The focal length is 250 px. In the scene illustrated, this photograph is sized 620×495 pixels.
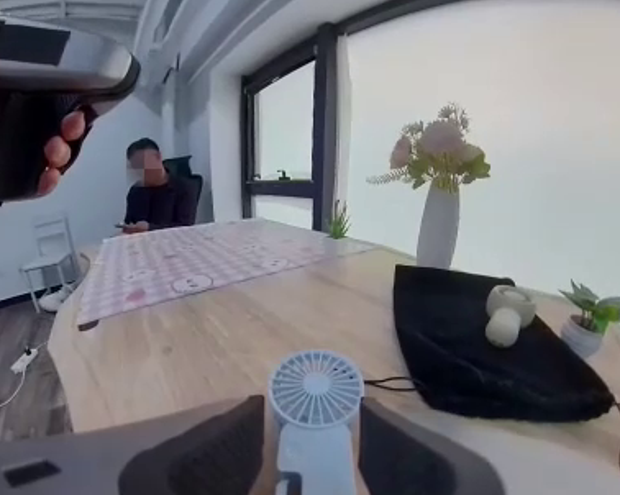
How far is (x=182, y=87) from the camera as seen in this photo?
82.48 inches

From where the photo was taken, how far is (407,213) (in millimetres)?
1081

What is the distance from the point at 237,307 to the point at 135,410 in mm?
206

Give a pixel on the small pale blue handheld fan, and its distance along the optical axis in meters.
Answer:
(315, 426), 0.132 meters

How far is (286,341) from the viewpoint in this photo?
27.8 centimetres

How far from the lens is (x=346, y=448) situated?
0.387 ft

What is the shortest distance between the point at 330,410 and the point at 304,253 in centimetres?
51.9

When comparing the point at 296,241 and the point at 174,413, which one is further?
the point at 296,241

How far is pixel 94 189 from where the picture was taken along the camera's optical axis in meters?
1.977

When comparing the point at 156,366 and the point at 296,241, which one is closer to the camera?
the point at 156,366

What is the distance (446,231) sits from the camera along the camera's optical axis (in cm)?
43.5

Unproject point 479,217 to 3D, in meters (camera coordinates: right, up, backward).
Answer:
(0.640, 0.129, -0.838)

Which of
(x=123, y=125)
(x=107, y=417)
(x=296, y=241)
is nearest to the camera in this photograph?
(x=107, y=417)

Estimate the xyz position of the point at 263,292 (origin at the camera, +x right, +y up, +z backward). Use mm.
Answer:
(-80, -76, -413)

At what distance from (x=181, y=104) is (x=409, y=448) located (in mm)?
2841

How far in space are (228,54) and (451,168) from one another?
1725 mm

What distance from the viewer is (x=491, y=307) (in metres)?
0.315

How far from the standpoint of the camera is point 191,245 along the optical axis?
727 millimetres
